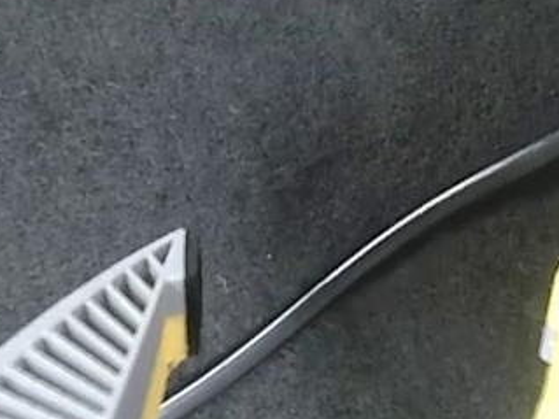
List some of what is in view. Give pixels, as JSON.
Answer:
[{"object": "black cord", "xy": [447, 202]}]

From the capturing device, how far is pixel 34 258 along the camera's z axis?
154 millimetres

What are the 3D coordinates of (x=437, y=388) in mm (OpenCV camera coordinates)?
(28, 32, 148)

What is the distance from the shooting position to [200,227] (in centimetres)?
15.1

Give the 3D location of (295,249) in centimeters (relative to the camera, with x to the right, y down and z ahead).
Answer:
(0.3, 0.7, 15.0)

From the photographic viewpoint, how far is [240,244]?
0.151 m

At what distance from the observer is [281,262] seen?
15.0 centimetres

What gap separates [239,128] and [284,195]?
0.015 metres

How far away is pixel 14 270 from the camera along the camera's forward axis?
155mm

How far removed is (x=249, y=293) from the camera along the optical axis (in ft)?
0.495

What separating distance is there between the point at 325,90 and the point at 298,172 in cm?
1.6

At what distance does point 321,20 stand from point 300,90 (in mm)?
14

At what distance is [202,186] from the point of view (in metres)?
0.151

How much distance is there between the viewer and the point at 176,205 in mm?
151

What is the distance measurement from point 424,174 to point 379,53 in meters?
0.024
